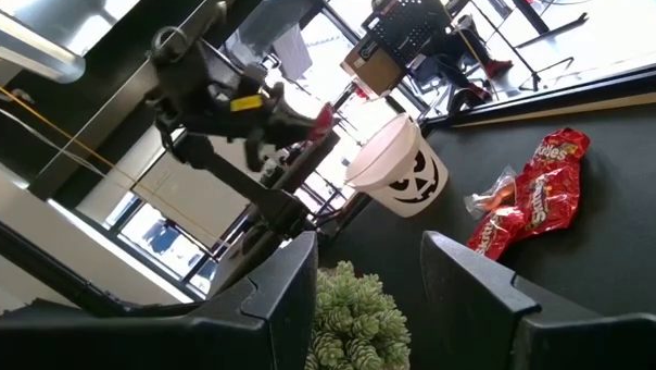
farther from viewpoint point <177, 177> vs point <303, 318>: Point <177, 177>.
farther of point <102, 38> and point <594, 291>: Point <102, 38>.
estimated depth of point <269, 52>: 3.53 m.
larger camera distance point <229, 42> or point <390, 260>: Point <229, 42>.
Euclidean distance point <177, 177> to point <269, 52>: 1.50 m.
